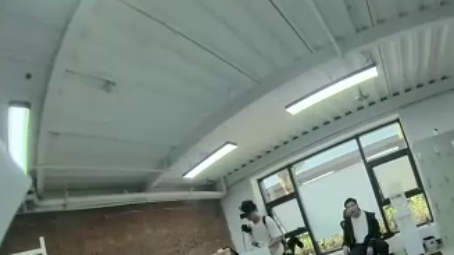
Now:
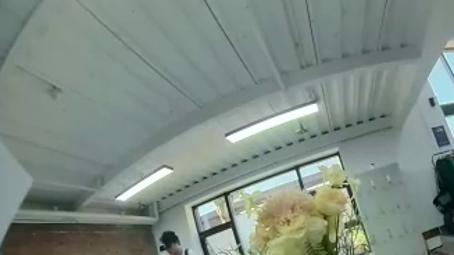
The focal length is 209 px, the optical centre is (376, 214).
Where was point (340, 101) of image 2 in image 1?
[399, 64]
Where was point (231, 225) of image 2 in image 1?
[295, 195]
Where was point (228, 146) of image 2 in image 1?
[288, 118]
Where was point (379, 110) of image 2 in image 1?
[440, 71]
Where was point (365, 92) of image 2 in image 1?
[425, 53]
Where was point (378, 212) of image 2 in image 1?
[442, 180]
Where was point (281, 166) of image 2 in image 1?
[341, 136]
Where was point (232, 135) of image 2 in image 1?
[291, 107]
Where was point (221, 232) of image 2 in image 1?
[286, 202]
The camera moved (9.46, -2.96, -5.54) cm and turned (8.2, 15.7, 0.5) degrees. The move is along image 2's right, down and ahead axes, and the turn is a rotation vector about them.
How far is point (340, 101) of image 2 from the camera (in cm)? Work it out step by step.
Match in image 1: (399, 64)
Lens distortion: too large to triangulate
Depth by eye ≈ 293.3 cm
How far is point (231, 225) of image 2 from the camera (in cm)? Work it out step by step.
Match in image 1: (295, 195)
Lens distortion: too large to triangulate
Depth by eye ≈ 368.4 cm
